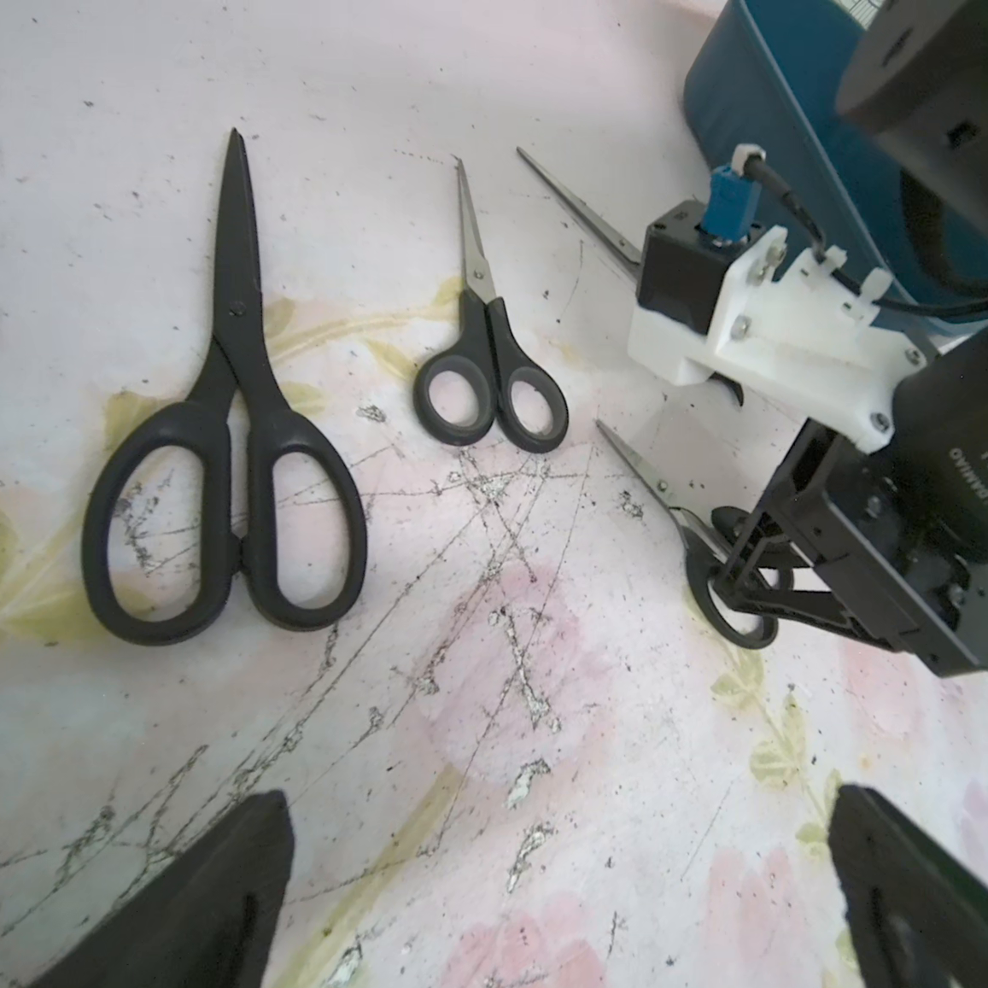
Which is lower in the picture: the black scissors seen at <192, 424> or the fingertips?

The fingertips are lower in the picture.

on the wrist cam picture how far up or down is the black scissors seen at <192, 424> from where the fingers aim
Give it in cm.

Looks like 3.0 cm up.

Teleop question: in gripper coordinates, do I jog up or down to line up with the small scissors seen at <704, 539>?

It's down in the gripper's frame.

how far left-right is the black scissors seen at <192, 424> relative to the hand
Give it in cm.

10.8 cm to the left.

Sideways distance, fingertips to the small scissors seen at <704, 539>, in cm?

6.5 cm to the right, approximately.

